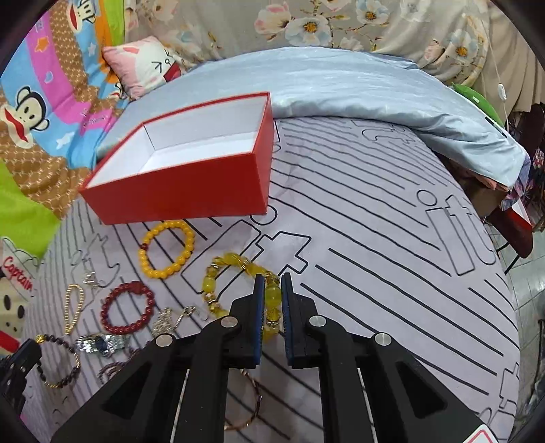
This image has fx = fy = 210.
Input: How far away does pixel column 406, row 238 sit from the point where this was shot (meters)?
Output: 0.160 meters
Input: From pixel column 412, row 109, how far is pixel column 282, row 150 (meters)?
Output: 0.277 meters
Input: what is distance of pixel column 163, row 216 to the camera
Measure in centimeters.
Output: 20.6 centimeters
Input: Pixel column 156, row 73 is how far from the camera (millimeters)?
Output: 647 millimeters
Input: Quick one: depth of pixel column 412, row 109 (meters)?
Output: 0.284 meters
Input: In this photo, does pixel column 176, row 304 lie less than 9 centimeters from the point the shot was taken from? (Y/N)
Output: N
